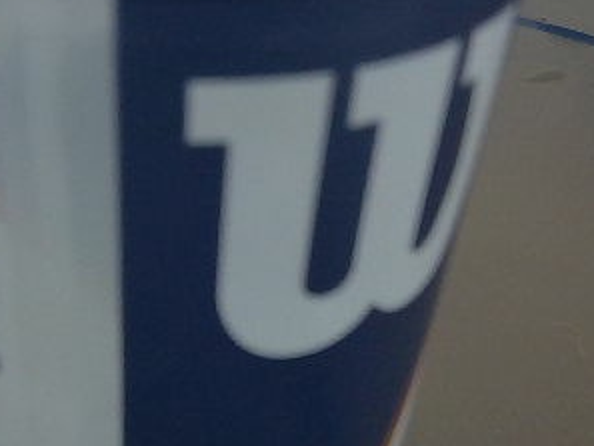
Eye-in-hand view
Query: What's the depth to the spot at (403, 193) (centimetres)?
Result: about 8.4 cm
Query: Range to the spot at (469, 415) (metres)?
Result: about 0.304 m
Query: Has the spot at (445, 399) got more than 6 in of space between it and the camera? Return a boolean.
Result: true
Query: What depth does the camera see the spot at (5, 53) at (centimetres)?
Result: about 6.8 cm
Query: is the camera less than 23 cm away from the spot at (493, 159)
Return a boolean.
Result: false
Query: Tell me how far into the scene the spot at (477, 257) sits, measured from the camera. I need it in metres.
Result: about 0.371 m
